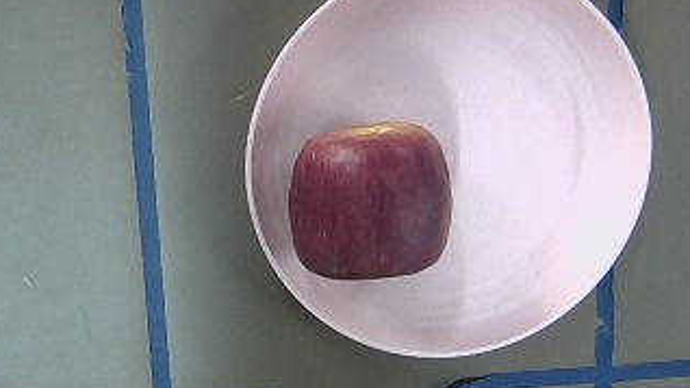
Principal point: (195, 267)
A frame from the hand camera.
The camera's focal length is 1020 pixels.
Measured from the camera, what are the coordinates of the apple along x right, y down, z forward? Please use centimetres.
(7.5, -3.4, 44.4)

